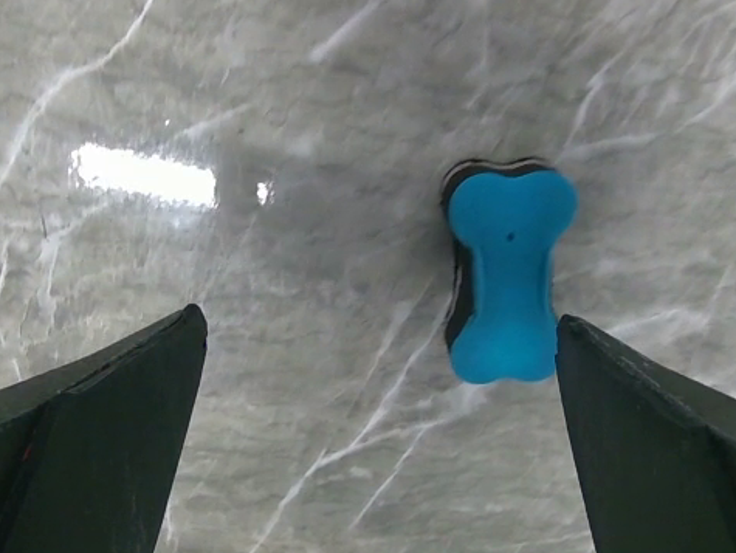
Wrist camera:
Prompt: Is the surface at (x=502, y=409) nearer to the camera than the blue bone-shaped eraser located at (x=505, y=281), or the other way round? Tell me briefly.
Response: The blue bone-shaped eraser located at (x=505, y=281), it seems.

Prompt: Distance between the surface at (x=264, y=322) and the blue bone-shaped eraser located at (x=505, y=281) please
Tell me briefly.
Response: That's roughly 8.3 cm.

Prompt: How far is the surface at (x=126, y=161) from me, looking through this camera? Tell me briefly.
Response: 18.5 cm, roughly.

